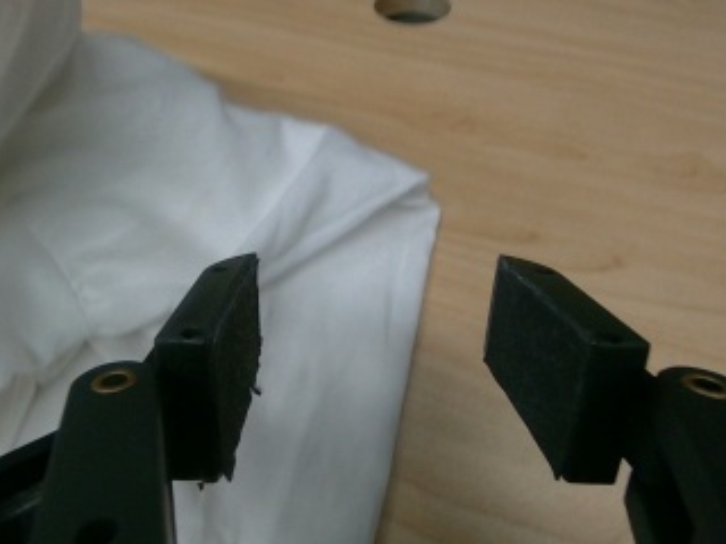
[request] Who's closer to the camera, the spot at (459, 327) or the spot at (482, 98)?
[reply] The spot at (459, 327) is nearer the lens.
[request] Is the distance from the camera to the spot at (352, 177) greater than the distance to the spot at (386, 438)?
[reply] yes
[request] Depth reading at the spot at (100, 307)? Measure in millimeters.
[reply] It's roughly 182 millimetres from the lens.
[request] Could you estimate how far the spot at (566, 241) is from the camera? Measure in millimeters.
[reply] Estimated at 211 millimetres.
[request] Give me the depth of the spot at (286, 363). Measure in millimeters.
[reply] It's 174 millimetres away.
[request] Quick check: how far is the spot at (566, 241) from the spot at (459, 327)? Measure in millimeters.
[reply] About 64 millimetres.
